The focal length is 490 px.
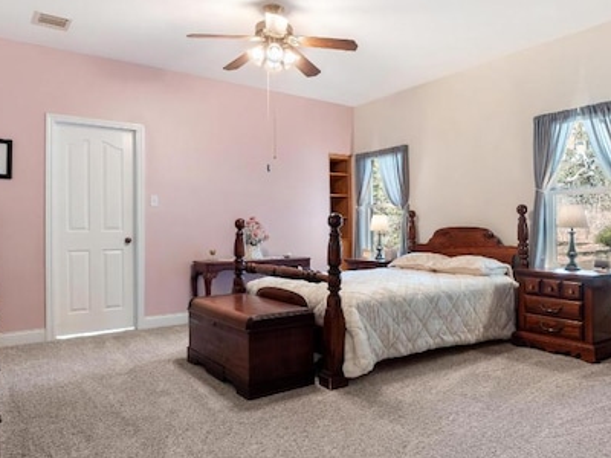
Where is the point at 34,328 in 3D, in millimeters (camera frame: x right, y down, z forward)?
(-2384, 894, 4752)

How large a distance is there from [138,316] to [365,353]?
9.68 ft

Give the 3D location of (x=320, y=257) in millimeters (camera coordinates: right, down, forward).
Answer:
(210, 363, 6339)

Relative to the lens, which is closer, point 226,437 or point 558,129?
point 226,437

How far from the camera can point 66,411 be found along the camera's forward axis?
2.93 meters

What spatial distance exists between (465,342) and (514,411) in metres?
1.12

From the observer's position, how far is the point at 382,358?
328 cm

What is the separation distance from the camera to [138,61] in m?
5.17

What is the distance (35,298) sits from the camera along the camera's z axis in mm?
4761

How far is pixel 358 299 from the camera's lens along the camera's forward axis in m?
3.24

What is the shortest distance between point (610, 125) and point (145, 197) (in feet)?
14.4

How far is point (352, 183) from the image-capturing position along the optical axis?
6653 millimetres

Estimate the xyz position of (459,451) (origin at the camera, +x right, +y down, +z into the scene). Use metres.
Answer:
(0.70, 1.00, 2.14)

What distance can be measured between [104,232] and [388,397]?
137 inches

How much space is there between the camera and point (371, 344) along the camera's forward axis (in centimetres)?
324

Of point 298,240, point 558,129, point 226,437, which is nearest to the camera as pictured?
point 226,437

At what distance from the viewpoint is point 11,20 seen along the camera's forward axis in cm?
427

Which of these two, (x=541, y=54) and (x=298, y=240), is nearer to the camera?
(x=541, y=54)

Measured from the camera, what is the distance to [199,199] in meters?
5.56

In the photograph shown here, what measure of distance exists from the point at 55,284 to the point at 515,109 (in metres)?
4.61

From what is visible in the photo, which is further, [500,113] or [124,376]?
[500,113]

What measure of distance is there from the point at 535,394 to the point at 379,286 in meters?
1.24

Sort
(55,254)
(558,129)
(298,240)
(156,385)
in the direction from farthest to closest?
(298,240) → (55,254) → (558,129) → (156,385)
